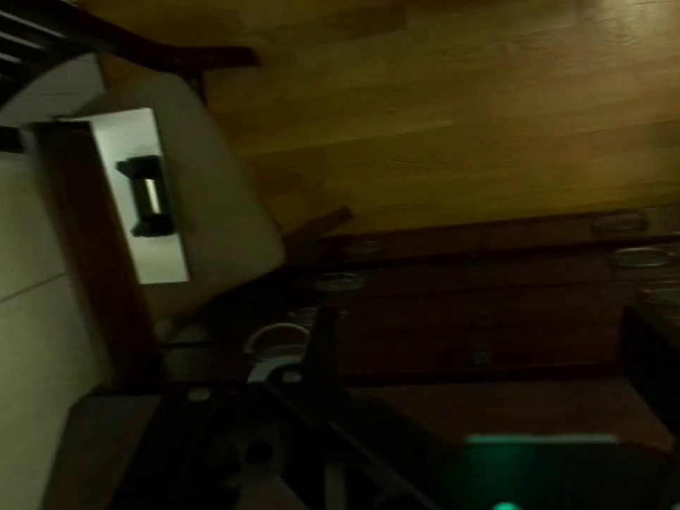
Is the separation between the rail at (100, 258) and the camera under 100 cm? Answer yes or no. Yes.
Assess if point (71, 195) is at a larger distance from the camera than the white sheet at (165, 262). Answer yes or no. No.
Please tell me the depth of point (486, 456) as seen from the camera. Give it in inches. Approx. 3.2 in.
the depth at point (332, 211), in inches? Approx. 53.8 in.
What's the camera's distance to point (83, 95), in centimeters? Approx. 133.0 cm.
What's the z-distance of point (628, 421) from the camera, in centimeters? Approx. 45.3 cm.
